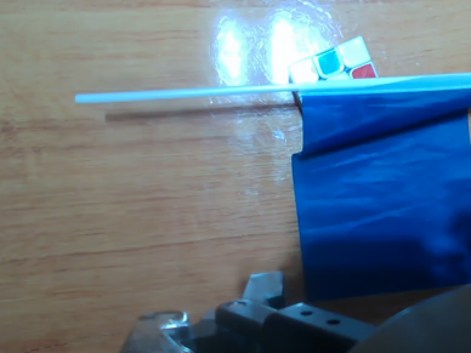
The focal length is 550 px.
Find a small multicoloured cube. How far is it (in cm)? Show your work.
Location: (342, 62)
Edges: (288, 68), (369, 56)
Span in the image = √((369 - 288)² + (68 - 56)²) = 82 px
True span ≈ 5.5 cm
Depth = focal length × true span / span in the image = 550 × 5.5 / 82 = 36.9 cm
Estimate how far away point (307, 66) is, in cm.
37.1
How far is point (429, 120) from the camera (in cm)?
42.2
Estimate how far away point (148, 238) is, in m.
0.429
